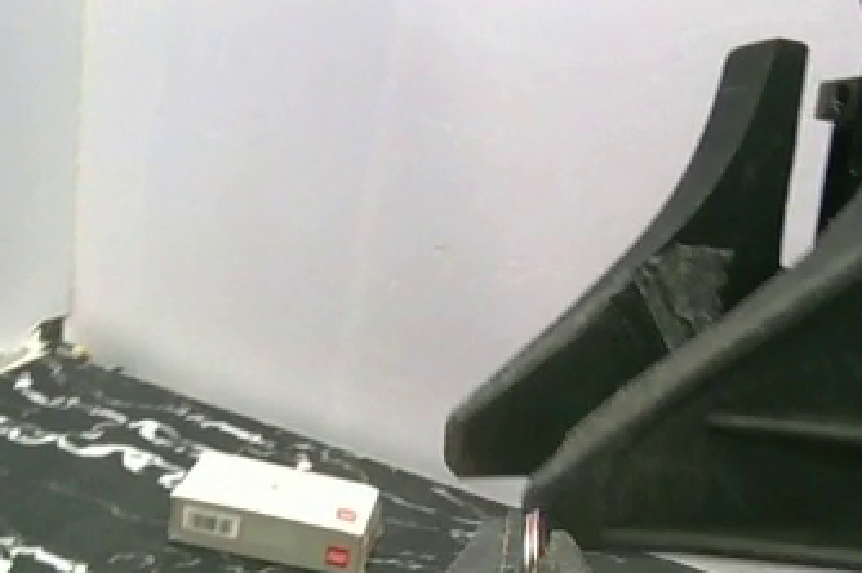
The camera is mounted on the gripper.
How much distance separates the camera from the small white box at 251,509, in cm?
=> ~58.0 centimetres
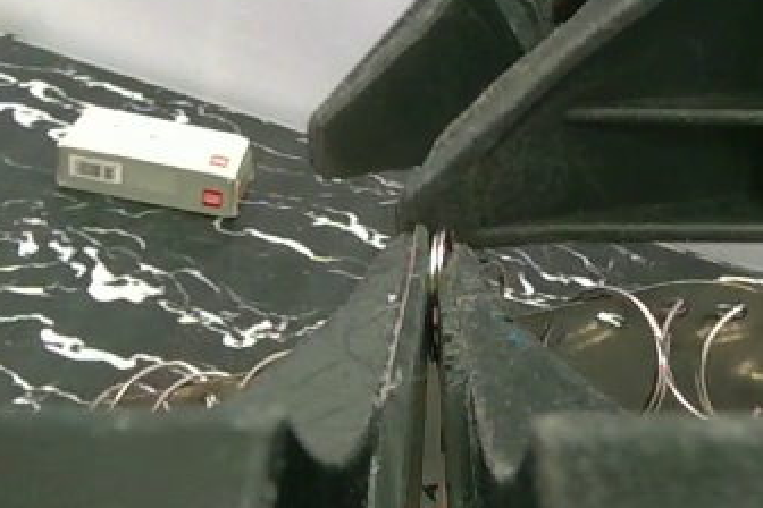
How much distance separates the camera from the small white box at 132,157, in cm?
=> ~56.1 centimetres
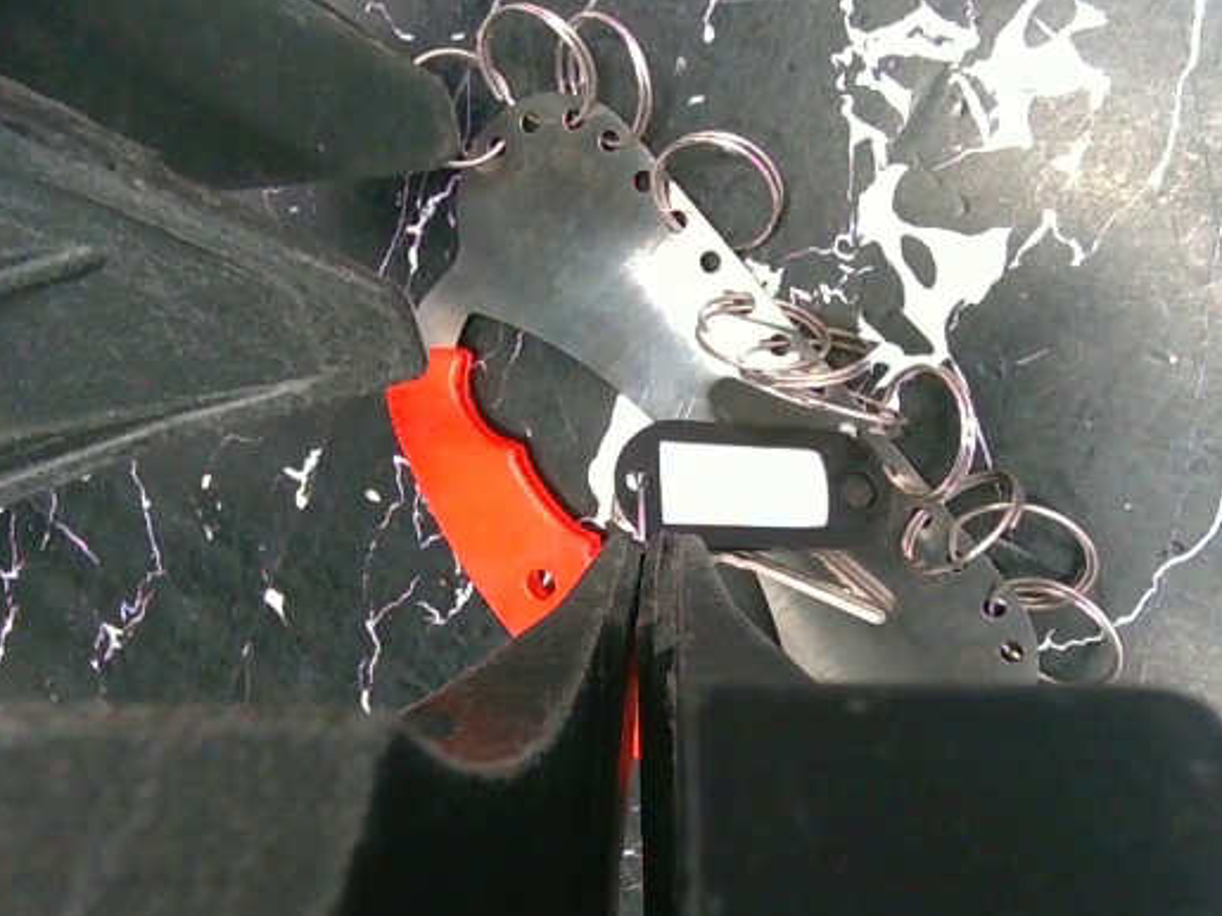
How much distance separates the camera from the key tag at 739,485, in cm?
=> ~15.4 centimetres
